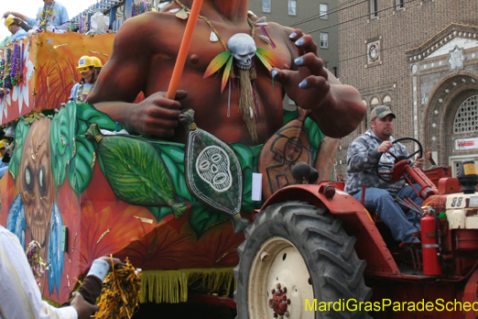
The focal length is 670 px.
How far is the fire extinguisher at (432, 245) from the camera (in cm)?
375.0
